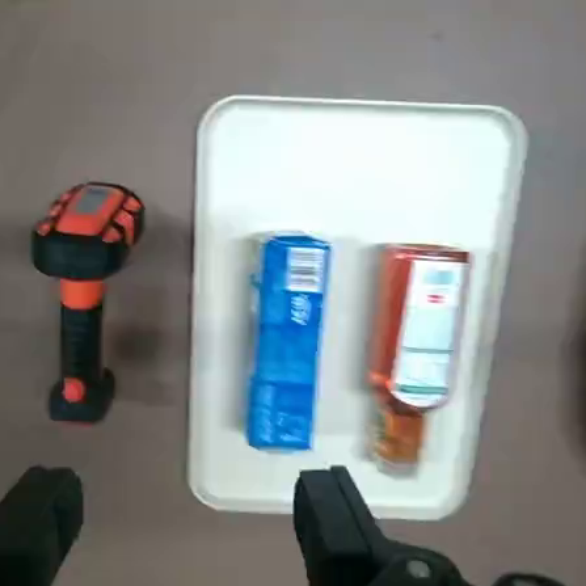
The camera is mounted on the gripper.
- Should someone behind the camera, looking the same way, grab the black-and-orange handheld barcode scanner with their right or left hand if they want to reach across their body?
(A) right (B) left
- (A) right
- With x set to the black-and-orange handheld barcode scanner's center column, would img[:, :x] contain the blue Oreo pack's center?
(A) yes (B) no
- (B) no
